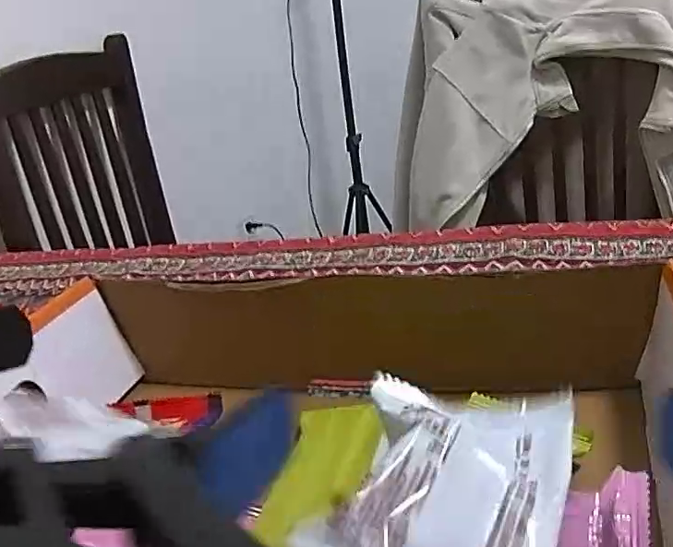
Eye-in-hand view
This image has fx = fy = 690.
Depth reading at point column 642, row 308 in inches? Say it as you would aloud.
twelve inches
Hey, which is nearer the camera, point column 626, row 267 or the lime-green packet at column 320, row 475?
the lime-green packet at column 320, row 475
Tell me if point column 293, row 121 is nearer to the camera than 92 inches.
yes
